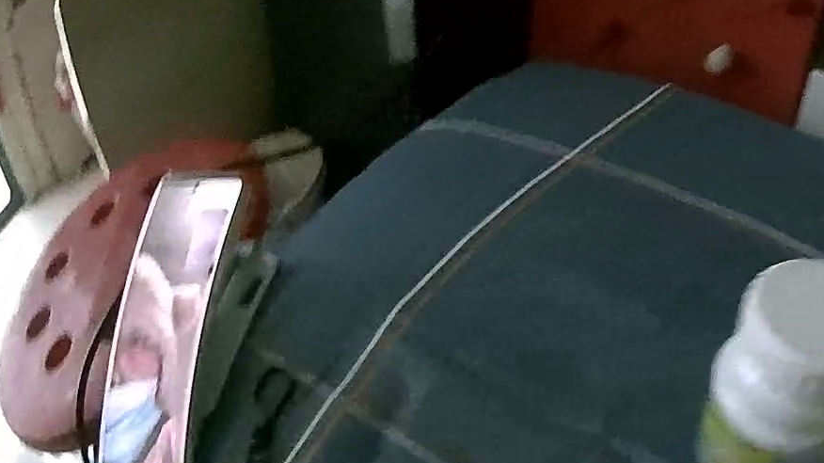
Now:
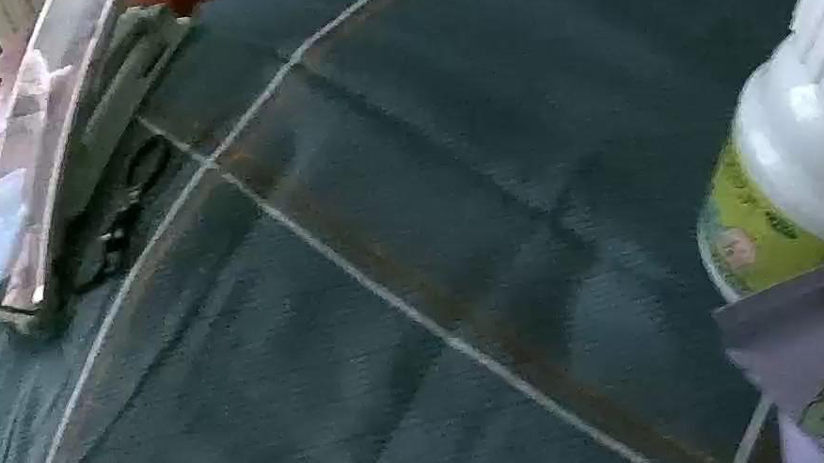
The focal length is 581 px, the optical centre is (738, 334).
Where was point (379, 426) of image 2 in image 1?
out of view
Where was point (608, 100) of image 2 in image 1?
[626, 354]
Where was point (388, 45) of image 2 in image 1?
[459, 311]
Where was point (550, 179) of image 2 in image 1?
[595, 415]
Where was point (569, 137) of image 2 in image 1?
[603, 384]
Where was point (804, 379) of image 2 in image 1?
out of view
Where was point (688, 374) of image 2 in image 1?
out of view
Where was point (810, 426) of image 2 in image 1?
out of view
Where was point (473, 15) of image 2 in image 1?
[519, 287]
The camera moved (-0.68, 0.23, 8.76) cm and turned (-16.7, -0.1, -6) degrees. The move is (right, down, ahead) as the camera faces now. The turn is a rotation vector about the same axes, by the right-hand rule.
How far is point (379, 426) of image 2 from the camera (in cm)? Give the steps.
Match in image 1: out of view, so can't triangulate
Depth by eye ≈ 12.8 cm
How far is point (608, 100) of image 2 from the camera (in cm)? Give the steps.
Match in image 1: (626, 354)
Lens distortion: too large to triangulate
Depth by eye ≈ 17.8 cm
